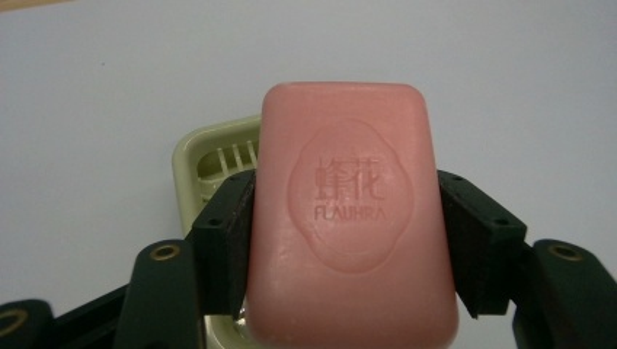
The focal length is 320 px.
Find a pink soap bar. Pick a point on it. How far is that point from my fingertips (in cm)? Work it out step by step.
Where the fingertips would meet: pixel (335, 195), depth ≈ 11.4 cm
Pink soap bar: pixel (352, 285), depth ≈ 7.3 cm
Forward = object depth - fingertip depth = 7.3 - 11.4 = -4.1 cm
Right of the fingertips ≈ 0.1 cm
Down from the fingertips ≈ 1.8 cm
Total distance = sqrt(forward^2 + right^2 + down^2) = sqrt((-4.1)^2 + 0.1^2 + 1.8^2) = 4.5 cm
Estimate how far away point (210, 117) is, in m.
0.221
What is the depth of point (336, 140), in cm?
8.6
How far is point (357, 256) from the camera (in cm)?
7.5
